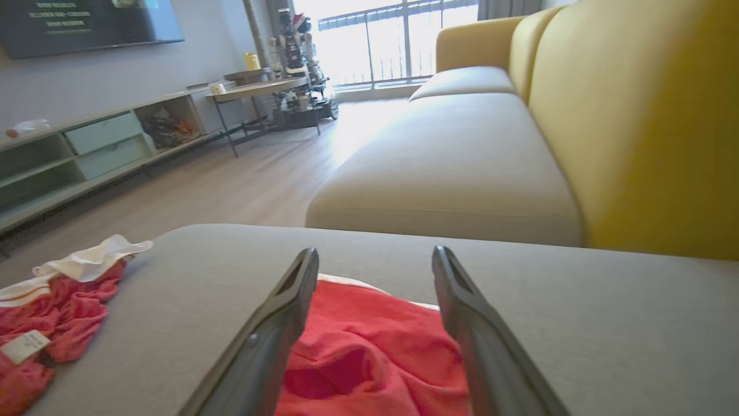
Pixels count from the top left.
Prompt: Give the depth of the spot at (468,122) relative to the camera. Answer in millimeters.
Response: ~937 millimeters.

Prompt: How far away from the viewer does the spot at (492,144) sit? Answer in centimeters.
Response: ~74.0 centimeters.

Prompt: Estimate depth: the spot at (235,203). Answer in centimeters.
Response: ~151.7 centimeters.

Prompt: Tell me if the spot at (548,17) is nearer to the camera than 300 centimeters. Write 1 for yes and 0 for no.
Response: 1

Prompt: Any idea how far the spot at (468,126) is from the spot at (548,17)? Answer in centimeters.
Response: ~75.8 centimeters.

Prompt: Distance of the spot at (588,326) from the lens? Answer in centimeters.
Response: ~24.3 centimeters.

